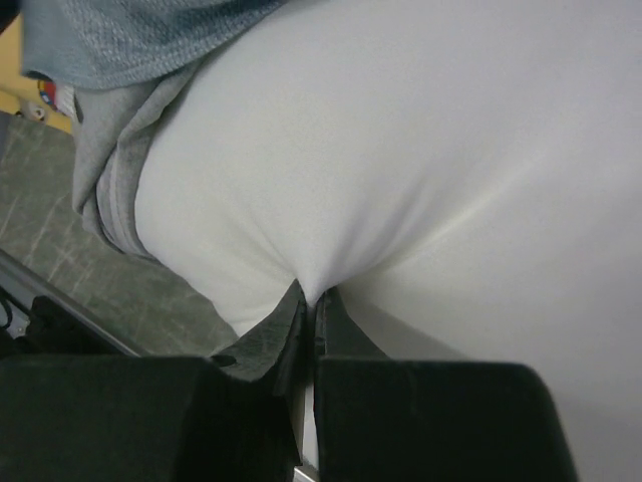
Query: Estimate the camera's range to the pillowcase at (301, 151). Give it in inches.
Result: The camera is 5.8 inches from the pillowcase at (301, 151).
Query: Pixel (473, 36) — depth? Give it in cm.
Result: Close to 12.8 centimetres.
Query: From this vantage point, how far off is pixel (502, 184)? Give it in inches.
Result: I'd estimate 5.0 inches.
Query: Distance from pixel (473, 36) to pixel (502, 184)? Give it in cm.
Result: 4.9 centimetres
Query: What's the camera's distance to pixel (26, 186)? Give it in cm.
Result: Roughly 57.8 centimetres from the viewpoint.
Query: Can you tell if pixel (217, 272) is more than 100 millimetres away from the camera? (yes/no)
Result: yes
